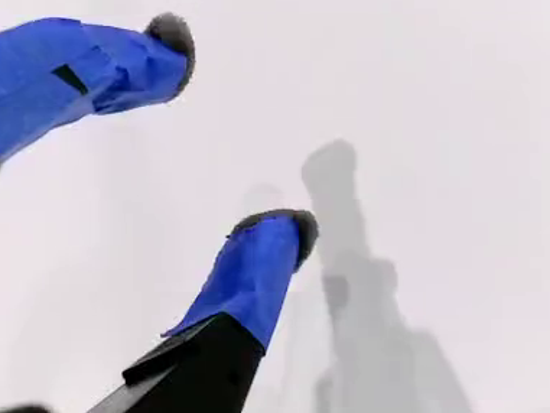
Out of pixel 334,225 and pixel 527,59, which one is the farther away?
pixel 334,225
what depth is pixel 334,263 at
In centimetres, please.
17.5
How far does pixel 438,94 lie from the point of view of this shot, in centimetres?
15.2
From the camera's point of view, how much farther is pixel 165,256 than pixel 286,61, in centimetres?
3.8
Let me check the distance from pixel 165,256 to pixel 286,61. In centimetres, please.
8.2
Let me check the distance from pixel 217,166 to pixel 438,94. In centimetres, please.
8.6
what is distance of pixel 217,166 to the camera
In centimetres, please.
21.5
